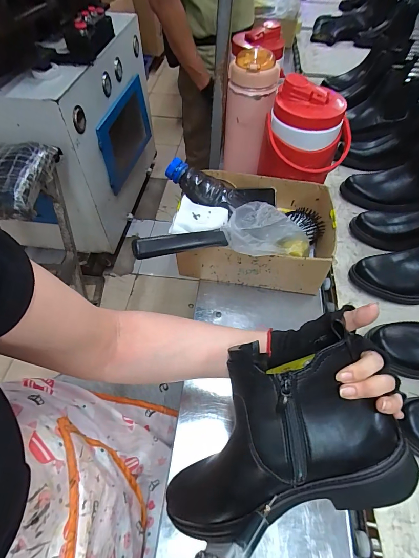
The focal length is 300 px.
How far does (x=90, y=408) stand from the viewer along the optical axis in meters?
0.405

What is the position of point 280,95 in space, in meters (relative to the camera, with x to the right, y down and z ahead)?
(0.128, -0.328, 0.540)

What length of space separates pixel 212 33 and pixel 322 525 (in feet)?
3.783

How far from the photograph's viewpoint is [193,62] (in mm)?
973

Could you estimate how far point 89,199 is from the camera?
116.9cm

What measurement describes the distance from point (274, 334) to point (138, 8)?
2.640 m

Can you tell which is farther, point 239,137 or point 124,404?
point 239,137

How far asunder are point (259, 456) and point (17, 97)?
3.672ft

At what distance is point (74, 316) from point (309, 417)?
23.5cm

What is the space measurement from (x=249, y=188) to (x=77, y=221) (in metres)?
0.891

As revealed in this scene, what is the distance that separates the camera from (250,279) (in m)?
0.552

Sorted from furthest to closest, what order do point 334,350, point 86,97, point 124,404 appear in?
point 86,97, point 124,404, point 334,350

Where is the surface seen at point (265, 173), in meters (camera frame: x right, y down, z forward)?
(0.112, -0.211, 0.602)

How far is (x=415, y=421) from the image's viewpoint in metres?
0.426

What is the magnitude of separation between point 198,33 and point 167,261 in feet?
2.809

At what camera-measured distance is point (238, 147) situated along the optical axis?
0.649m

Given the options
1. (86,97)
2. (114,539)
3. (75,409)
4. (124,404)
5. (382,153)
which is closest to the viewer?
(114,539)

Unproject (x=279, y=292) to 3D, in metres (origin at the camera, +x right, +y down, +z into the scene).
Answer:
(0.132, 0.024, 0.565)

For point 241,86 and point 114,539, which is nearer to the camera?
point 114,539

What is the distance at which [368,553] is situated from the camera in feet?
1.221

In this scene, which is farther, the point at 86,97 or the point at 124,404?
the point at 86,97

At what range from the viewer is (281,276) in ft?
1.717

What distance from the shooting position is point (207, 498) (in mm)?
321
